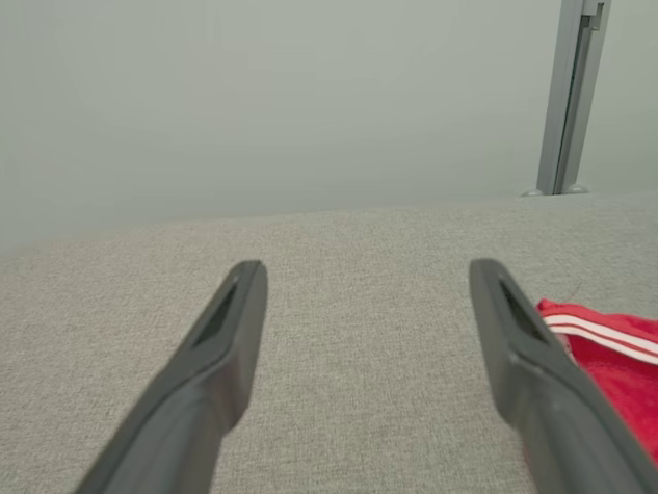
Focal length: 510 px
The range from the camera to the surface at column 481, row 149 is 72.1cm.
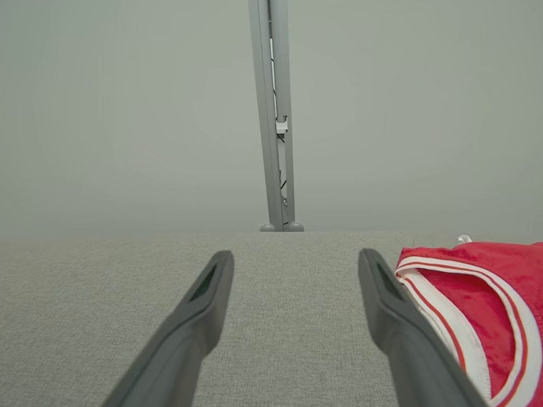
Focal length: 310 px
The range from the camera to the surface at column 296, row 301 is 32.4cm.
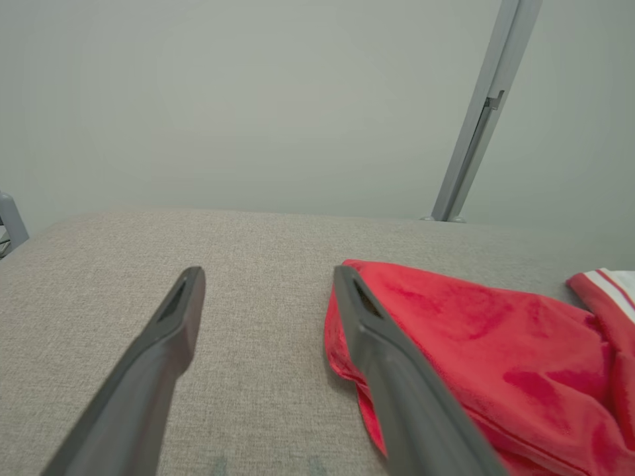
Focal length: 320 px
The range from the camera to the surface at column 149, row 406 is 6.0cm.
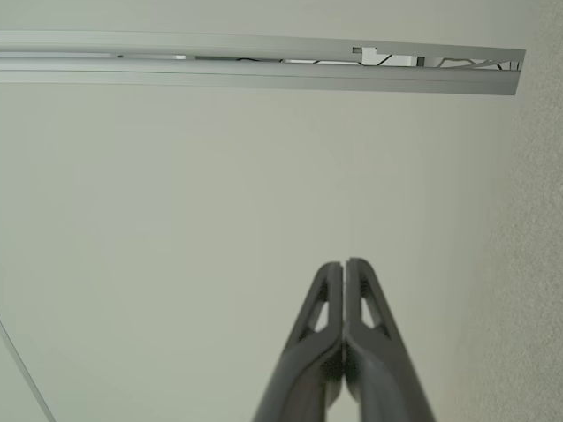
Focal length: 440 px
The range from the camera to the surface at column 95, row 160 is 79.6cm.
